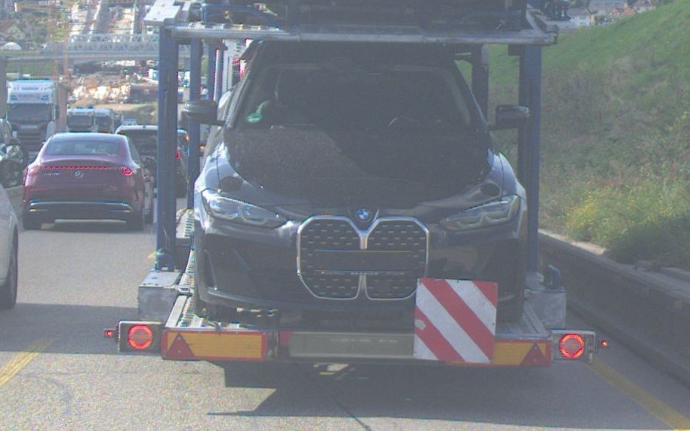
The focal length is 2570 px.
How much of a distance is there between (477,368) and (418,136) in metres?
1.74

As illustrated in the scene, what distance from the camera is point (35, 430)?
1287cm

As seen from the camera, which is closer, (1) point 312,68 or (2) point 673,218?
(1) point 312,68

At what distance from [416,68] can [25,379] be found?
118 inches

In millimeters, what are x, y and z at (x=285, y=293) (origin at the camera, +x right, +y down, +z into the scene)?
(-309, 406, 13493)

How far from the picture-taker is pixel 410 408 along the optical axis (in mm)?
13942

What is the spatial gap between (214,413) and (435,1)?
8.68 ft

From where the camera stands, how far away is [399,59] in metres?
15.2

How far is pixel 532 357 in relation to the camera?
1352 cm

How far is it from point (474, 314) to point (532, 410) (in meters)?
0.96

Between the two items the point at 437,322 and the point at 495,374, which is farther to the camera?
the point at 437,322

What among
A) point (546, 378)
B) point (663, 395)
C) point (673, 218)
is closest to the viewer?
point (546, 378)

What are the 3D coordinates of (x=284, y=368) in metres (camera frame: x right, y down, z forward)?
(-0.31, 0.79, 13.38)

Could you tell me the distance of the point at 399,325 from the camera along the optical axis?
15.0 metres

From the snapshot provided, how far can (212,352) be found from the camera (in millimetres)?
13427

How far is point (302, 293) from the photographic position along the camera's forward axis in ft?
44.2

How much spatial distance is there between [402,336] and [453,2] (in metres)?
1.94

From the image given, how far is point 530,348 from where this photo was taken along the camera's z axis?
13.3 metres

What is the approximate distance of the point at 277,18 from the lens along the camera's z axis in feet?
47.5

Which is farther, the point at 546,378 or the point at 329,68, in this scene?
the point at 329,68

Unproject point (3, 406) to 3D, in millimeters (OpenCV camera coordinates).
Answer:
(-1864, 1037, 14037)

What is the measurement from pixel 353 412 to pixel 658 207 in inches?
782

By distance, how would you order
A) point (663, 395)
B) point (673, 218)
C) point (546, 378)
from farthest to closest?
point (673, 218) > point (663, 395) > point (546, 378)
